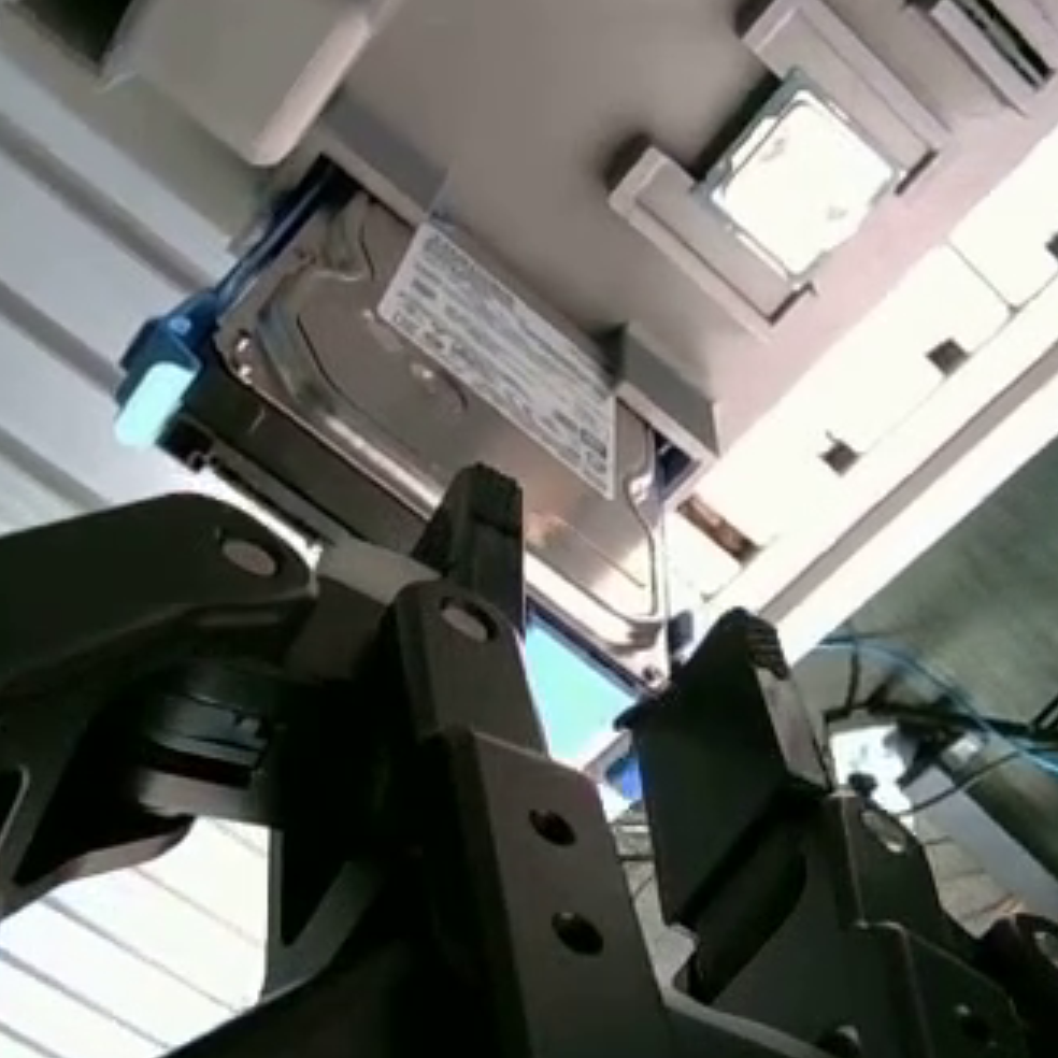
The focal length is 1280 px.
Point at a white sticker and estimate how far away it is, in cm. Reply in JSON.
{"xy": [443, 301], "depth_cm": 27.8}
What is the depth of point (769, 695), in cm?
13.9
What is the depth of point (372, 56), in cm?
31.0
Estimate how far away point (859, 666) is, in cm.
136.9
